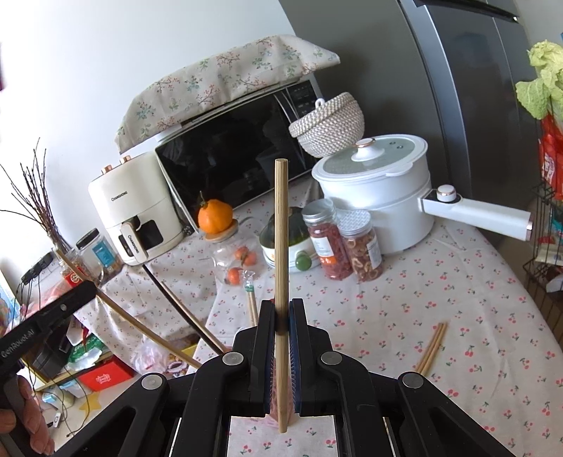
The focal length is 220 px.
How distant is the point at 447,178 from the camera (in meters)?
0.59

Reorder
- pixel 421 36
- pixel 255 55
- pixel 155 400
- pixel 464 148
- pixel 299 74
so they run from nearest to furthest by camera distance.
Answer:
pixel 155 400 < pixel 421 36 < pixel 464 148 < pixel 255 55 < pixel 299 74

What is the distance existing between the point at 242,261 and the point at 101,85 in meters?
0.85

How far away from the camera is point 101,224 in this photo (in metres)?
0.75

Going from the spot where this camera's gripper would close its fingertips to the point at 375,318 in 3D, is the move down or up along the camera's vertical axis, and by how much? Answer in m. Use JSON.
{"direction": "down", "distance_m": 0.095}

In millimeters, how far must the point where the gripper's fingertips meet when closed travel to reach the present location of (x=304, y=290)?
382

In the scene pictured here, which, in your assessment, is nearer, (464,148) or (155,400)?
(155,400)

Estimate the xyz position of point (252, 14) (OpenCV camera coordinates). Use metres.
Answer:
(-0.120, -0.891, 0.753)

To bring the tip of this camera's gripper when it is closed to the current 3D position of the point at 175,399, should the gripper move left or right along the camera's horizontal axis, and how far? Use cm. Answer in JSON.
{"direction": "left", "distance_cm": 3.3}

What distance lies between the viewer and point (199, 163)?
2.029 ft

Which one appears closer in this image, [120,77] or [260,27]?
[120,77]

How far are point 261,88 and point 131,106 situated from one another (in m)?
0.33

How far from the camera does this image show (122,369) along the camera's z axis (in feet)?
2.67

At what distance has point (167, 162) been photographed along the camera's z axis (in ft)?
1.92

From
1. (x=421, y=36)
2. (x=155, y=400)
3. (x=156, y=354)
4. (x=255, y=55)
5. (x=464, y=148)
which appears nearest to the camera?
(x=155, y=400)

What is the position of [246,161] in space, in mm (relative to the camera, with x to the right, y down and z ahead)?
(-96, -199, 663)

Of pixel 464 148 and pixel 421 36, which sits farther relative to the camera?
pixel 464 148

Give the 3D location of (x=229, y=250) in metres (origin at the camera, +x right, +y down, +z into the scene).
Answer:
(-0.121, 0.033, 0.591)

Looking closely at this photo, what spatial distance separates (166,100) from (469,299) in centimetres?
73.1

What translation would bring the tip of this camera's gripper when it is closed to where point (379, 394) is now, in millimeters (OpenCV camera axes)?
(27, 10, -66)

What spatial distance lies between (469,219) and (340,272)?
0.26 metres

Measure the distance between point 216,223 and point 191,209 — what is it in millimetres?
143

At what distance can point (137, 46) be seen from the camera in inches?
26.06

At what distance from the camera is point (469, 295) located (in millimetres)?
325

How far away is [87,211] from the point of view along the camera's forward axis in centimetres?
80.3

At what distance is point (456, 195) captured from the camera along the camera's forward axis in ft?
1.20

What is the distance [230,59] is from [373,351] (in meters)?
0.68
